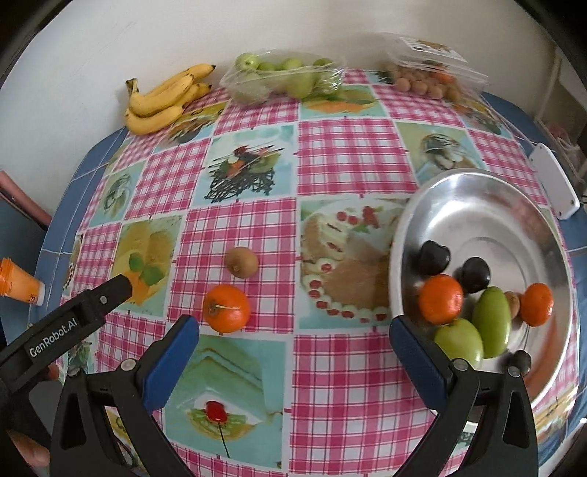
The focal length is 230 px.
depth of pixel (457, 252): 6 inches
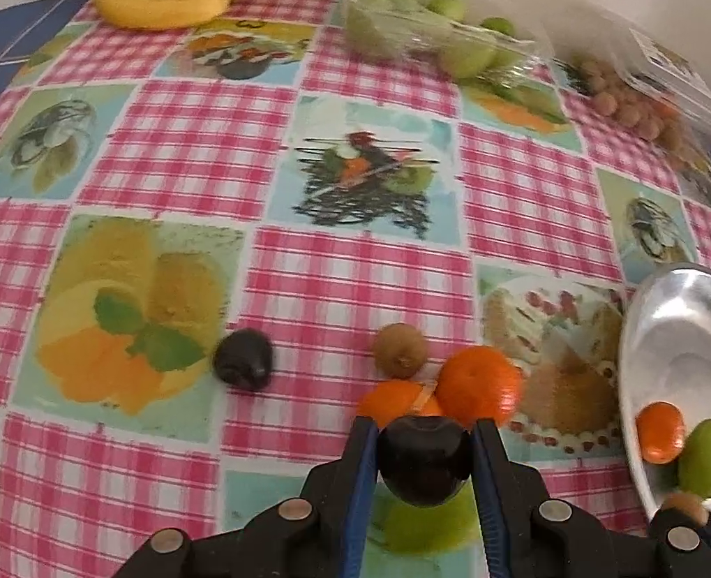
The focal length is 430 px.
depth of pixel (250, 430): 7 inches
